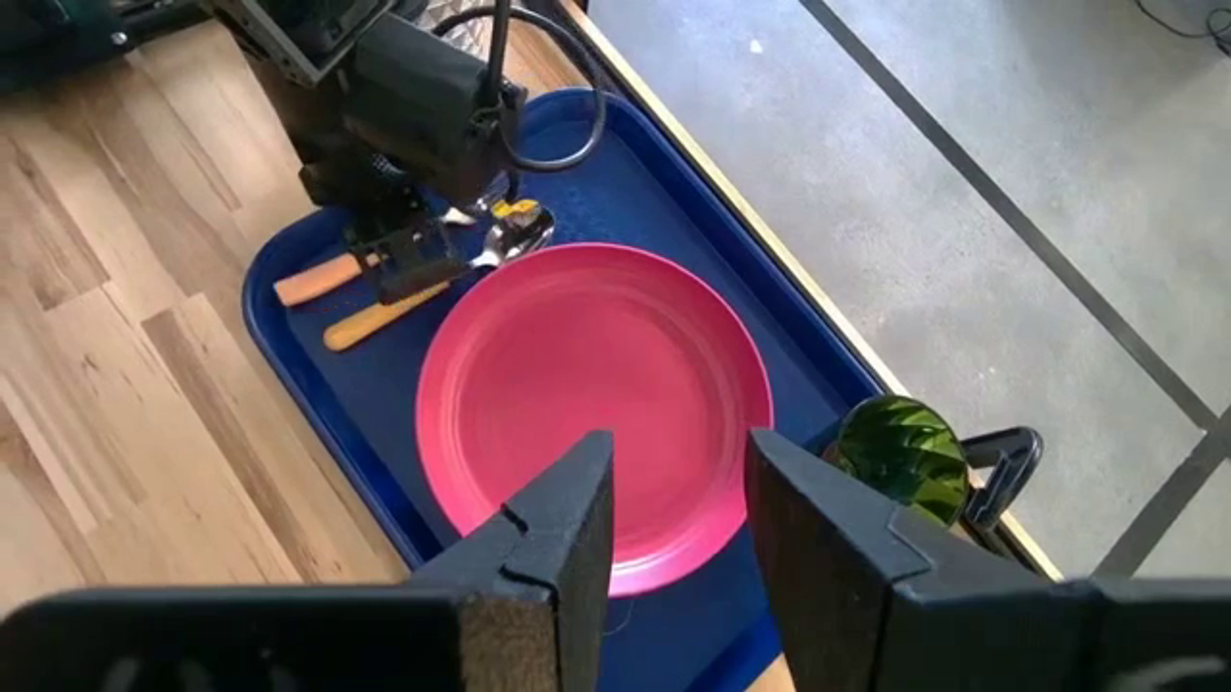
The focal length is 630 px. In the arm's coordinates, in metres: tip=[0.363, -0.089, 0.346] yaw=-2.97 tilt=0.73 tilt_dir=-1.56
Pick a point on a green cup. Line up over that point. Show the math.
Green cup: pixel (901, 458)
Where the gripper would land: (571, 550)
Gap right in the image ≈ 0.222 m
Gap up in the image ≈ 0.060 m
Image right, in the arm's axes = (cos(yaw), sin(yaw)) = (cos(-2.97), sin(-2.97)) = (-0.985, -0.171)
Image up, in the arm's axes = (-sin(yaw), cos(yaw)) = (0.171, -0.985)
Move = gap right × image right + gap up × image up = 0.222 × (-0.985, -0.171) + 0.060 × (0.171, -0.985) = (-0.208, -0.097) m
Target = tip + move = (0.363, -0.089) + (-0.208, -0.097) = (0.155, -0.186) m
Length of the move = √((-0.208)² + (-0.097)²) = 0.230 m
Lined up before moving (within 0.02 m)? 0.230 ≥ 0.02, so no
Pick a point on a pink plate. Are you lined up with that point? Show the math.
Pink plate: pixel (576, 416)
Where the gripper would land: (571, 550)
Gap right in the image ≈ 0.000 m
Gap up in the image ≈ 0.094 m
Image right, in the arm's axes = (cos(yaw), sin(yaw)) = (cos(-2.97), sin(-2.97)) = (-0.985, -0.171)
Image up, in the arm's axes = (-sin(yaw), cos(yaw)) = (0.171, -0.985)
Move = gap right × image right + gap up × image up = 0.000 × (-0.985, -0.171) + 0.094 × (0.171, -0.985) = (0.016, -0.093) m
Target = tip + move = (0.363, -0.089) + (0.016, -0.093) = (0.379, -0.182) m
Length of the move = √(0.016² + (-0.093)²) = 0.094 m
Lined up (within 0.02 m)? 0.094 ≥ 0.02, so no
